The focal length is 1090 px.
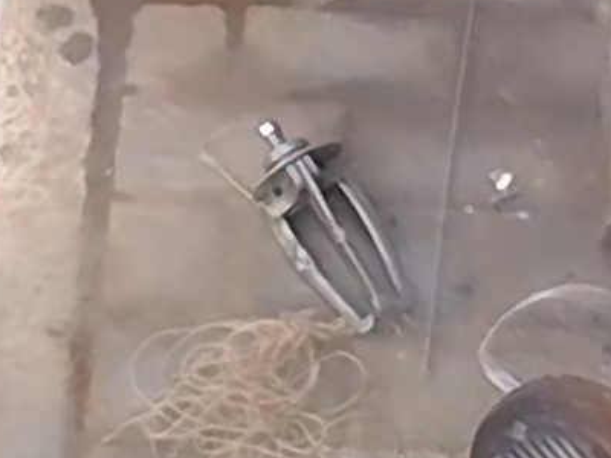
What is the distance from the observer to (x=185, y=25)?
4.005ft

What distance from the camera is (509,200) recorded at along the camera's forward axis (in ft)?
3.680

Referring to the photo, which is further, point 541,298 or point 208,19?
point 208,19

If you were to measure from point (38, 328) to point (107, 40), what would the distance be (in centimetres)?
35.3

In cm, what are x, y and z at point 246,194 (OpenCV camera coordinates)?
(-5.9, -3.4, 110.8)

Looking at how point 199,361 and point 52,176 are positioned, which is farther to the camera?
point 52,176

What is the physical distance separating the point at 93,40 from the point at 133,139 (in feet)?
0.484

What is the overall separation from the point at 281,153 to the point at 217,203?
0.283 ft

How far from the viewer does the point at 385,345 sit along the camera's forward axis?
103.9cm

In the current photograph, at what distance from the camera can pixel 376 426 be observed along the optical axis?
1001 millimetres

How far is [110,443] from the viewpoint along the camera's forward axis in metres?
0.995

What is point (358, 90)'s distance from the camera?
1178 mm

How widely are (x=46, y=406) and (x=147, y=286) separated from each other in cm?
14.9

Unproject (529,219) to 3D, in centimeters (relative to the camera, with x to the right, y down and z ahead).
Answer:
(22.9, -1.0, 111.3)

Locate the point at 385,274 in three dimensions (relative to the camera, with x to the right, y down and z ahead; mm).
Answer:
(79, 44, 1065)

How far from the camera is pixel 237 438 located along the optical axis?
3.239ft

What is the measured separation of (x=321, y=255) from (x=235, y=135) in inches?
6.75

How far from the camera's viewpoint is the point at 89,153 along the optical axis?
1151mm

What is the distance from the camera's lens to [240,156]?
3.730 feet

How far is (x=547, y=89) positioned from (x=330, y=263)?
12.57 inches
